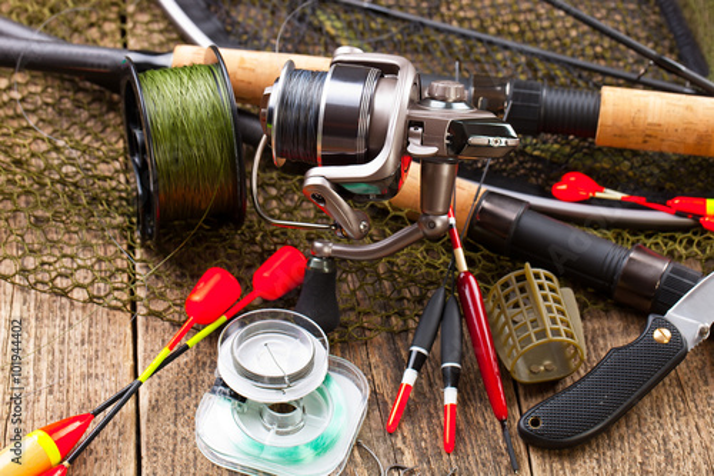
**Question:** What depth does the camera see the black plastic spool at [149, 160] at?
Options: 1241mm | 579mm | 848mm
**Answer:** 579mm

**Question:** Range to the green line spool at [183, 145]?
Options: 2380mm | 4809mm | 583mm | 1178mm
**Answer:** 583mm

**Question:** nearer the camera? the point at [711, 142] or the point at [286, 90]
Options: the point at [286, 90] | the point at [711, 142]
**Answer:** the point at [286, 90]

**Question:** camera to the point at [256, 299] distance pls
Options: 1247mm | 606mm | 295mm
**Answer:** 606mm

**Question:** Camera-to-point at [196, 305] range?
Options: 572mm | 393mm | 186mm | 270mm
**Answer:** 572mm

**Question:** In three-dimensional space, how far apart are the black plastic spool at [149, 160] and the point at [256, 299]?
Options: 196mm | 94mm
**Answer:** 94mm

